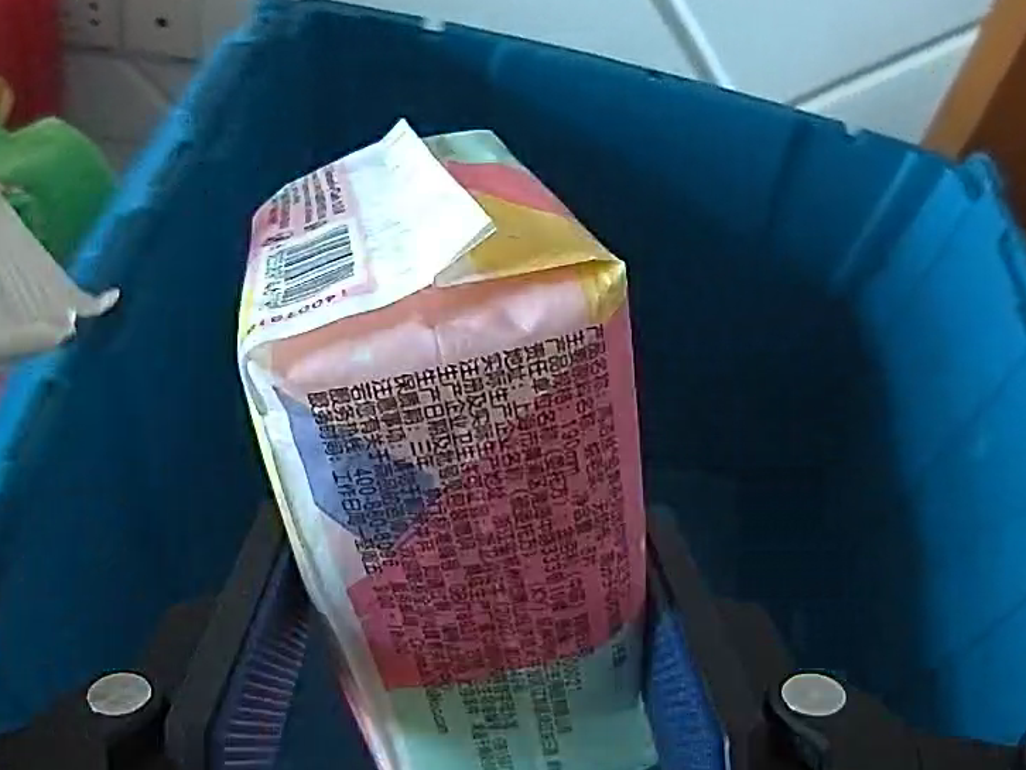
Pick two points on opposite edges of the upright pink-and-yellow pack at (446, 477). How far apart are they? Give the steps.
Physical size ≈ 4.1 cm
Edge pixels: (272, 492), (641, 462)
Size in the image = √((641 − 272)² + (492 − 462)²) = 370 px
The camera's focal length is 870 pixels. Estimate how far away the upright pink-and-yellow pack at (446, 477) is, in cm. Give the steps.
Distance = focal length × physical size / size in the image = 870 × 4.1 / 370 = 9.6 cm
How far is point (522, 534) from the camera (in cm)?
9.4
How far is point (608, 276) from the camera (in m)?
0.087
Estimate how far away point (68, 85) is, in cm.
61.9
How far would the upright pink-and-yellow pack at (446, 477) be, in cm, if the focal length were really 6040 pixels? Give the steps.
Distance = focal length × physical size / size in the image = 6040 × 4.1 / 370 = 66.9 cm
